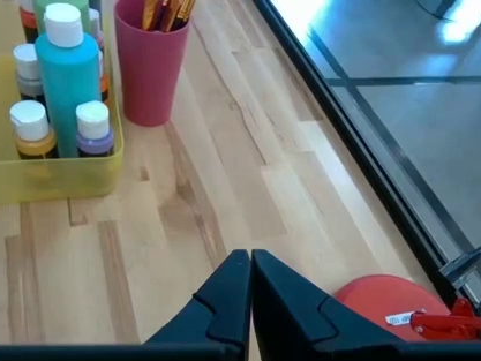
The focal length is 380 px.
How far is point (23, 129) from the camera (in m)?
0.304
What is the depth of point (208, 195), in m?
0.418
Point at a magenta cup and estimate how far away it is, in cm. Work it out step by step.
Position in the image: (150, 50)
Opposite edges: (119, 58), (179, 70)
Apparent span = sqrt((179 - 119)^2 + (70 - 58)^2) = 61 px
Physical span ≈ 6.3 cm
Distance from the camera = focal length * physical span / apparent span = 380 * 6.3 / 61 = 39.2 cm
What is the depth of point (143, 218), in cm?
38.5
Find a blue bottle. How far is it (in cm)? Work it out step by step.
Position in the image: (66, 46)
Opposite edges: (43, 84), (99, 73)
Apparent span = sqrt((99 - 43)^2 + (84 - 73)^2) = 57 px
Physical span ≈ 4.6 cm
Distance from the camera = focal length * physical span / apparent span = 380 * 4.6 / 57 = 30.7 cm
